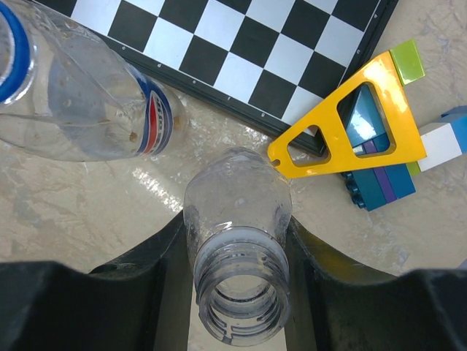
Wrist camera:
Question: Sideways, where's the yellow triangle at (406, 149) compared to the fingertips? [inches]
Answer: Right 5.7 in.

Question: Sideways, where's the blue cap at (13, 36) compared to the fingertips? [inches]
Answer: Left 2.2 in.

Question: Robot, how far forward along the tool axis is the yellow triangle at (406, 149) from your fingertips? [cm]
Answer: Approx. 9.5 cm.

